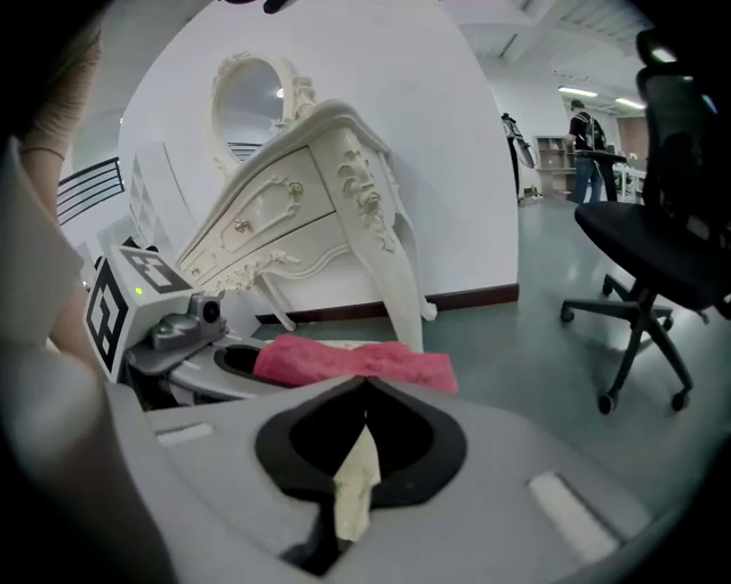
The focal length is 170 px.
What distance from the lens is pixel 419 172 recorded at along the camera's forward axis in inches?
21.72

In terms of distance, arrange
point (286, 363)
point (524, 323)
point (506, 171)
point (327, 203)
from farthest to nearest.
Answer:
point (524, 323), point (506, 171), point (327, 203), point (286, 363)

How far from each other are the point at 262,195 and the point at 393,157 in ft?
1.688

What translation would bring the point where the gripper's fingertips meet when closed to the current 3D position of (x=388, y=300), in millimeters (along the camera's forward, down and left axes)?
(229, -34, -50)

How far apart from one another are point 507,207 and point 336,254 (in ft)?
2.225

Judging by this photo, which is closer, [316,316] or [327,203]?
[327,203]

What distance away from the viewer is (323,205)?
280mm

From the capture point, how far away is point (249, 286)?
0.483m

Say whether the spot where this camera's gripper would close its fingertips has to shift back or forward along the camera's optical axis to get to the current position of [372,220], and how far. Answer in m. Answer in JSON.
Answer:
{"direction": "forward", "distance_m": 0.168}

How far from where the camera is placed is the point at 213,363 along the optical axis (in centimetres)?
9.0

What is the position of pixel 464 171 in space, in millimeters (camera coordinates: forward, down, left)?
(501, -433, -353)

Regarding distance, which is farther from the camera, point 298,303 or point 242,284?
point 298,303

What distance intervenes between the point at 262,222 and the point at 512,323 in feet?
3.095

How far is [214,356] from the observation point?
0.318 feet

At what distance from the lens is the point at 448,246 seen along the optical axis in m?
0.677

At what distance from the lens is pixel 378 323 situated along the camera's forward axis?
956 mm

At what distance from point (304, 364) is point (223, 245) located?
0.498 meters

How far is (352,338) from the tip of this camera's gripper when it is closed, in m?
0.873

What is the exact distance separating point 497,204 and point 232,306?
1.876m

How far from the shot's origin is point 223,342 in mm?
118

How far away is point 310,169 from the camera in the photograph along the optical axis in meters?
0.247

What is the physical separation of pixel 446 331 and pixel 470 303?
195mm

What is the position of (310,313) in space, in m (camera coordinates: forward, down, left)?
(1.158, 0.157, 0.396)

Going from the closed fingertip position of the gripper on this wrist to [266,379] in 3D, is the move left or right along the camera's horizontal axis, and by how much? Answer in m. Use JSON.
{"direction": "left", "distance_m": 0.065}

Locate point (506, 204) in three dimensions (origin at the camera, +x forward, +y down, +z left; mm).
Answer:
(511, -330, -534)

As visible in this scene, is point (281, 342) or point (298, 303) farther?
point (298, 303)

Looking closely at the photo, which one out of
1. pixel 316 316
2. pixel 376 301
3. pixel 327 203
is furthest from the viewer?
pixel 316 316
